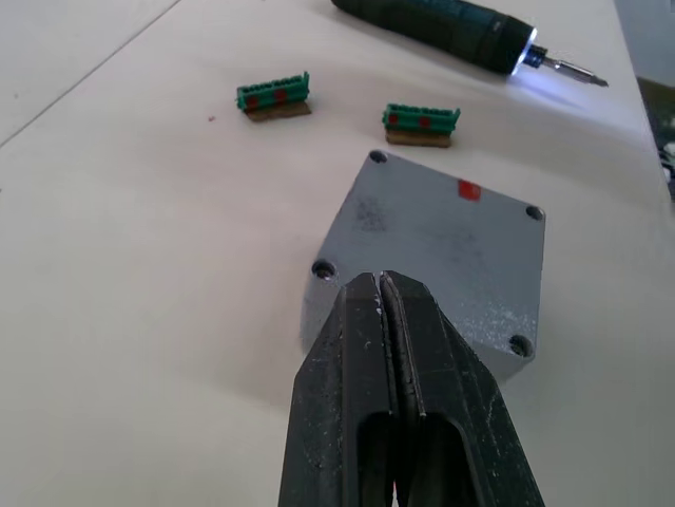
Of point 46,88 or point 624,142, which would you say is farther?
point 624,142

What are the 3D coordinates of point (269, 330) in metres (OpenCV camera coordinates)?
(-0.027, 0.031, 0.163)

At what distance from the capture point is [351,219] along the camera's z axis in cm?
14.7

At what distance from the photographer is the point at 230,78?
0.258m

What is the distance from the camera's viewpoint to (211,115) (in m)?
0.237

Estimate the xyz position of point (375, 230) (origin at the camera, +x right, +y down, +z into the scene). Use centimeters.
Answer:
(1.3, -0.7, 14.6)

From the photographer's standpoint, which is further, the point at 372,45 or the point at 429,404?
the point at 372,45

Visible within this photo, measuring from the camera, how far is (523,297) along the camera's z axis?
0.140m

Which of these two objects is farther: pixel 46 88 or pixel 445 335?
pixel 46 88

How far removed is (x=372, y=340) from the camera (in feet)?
0.219

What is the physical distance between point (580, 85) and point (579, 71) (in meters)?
0.018

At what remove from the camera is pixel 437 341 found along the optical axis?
0.066 metres

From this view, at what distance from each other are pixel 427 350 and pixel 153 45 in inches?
11.14

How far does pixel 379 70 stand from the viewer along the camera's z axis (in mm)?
286

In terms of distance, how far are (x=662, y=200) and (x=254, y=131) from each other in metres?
0.251

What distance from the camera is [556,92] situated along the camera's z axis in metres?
0.303

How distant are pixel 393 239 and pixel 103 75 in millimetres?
210
